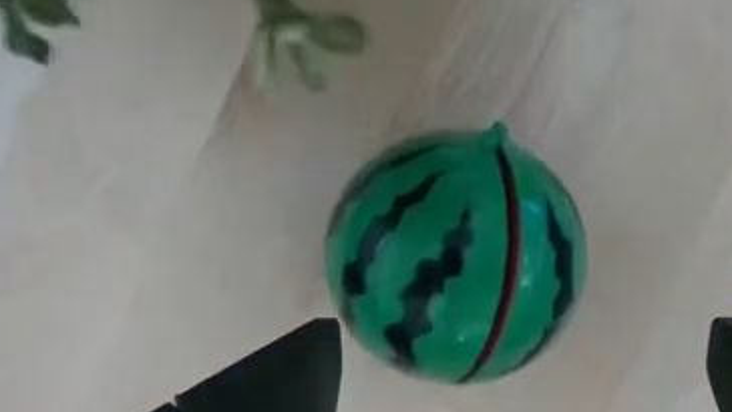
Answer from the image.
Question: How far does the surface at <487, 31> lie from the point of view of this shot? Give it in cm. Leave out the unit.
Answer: 19.0

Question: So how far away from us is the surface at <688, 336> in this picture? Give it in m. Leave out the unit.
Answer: 0.186

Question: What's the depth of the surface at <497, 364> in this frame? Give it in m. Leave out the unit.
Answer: 0.142

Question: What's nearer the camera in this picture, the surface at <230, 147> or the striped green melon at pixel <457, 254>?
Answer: striped green melon at pixel <457, 254>

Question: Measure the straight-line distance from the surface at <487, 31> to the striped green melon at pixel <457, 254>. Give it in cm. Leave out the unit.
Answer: 8.5

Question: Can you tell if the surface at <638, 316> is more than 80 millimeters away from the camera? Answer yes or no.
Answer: yes

